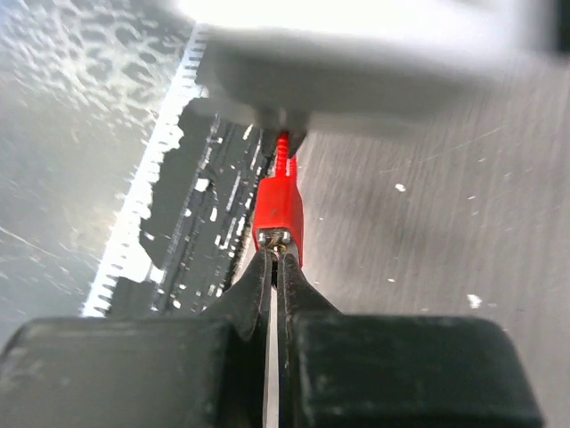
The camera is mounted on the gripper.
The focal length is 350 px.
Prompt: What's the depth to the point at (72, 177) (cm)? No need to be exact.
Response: roughly 37 centimetres

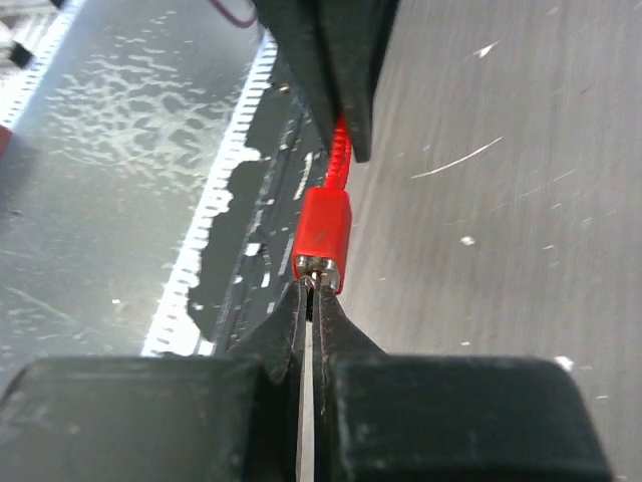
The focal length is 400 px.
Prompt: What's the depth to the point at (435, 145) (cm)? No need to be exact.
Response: roughly 35 centimetres

